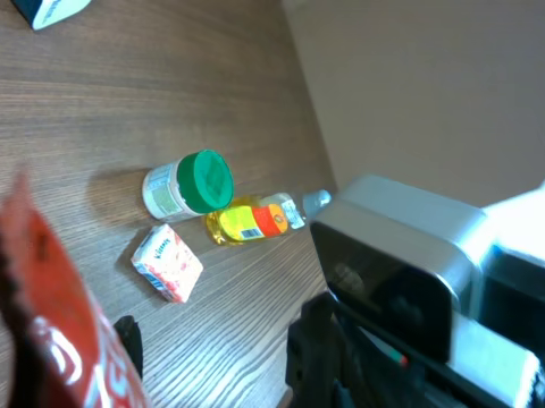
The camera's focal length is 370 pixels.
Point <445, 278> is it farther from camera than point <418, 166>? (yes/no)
No.

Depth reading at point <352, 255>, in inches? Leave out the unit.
4.2

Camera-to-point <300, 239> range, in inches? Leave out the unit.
28.0

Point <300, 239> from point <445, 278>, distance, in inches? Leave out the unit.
24.7

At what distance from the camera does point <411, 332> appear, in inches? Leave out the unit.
4.6

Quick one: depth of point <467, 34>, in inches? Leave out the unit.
30.6

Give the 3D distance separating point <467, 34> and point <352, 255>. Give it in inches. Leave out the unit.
33.3

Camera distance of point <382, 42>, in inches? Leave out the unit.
32.8

